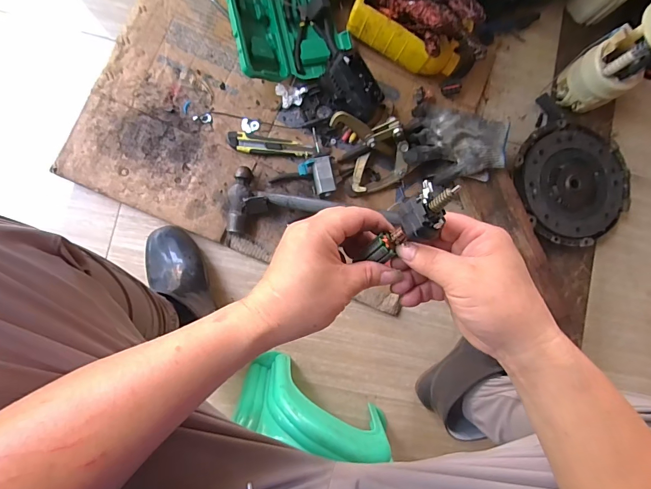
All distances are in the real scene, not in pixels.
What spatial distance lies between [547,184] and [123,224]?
2.716 ft

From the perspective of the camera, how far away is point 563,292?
0.761 metres

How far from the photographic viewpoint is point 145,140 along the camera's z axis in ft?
2.310

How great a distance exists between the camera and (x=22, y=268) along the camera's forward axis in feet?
0.889

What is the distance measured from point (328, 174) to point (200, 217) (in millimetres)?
251

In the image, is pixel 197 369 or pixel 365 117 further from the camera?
pixel 365 117

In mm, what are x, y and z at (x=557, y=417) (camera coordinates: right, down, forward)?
(161, 120, 260)

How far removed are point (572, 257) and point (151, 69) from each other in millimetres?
925

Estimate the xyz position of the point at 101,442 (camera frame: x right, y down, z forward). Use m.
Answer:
(-0.134, 0.118, 0.224)

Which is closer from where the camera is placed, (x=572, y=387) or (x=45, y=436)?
(x=45, y=436)

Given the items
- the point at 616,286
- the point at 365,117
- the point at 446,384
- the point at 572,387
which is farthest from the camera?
the point at 616,286

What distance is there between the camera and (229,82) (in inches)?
28.53

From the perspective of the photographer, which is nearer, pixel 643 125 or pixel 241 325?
pixel 241 325

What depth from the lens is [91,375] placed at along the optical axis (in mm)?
241

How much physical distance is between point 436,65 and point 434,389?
600 mm

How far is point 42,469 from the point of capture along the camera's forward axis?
208 mm

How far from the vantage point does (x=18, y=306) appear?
0.258 m

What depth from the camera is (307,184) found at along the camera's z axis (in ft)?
2.372

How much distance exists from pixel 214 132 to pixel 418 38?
1.355ft

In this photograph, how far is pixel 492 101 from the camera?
0.799 meters

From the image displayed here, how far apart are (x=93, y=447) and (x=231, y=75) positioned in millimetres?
677

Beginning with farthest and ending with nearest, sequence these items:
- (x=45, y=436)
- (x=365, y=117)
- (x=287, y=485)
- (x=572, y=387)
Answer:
(x=365, y=117)
(x=287, y=485)
(x=572, y=387)
(x=45, y=436)

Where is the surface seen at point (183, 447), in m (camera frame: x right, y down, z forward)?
(-0.119, 0.170, 0.313)
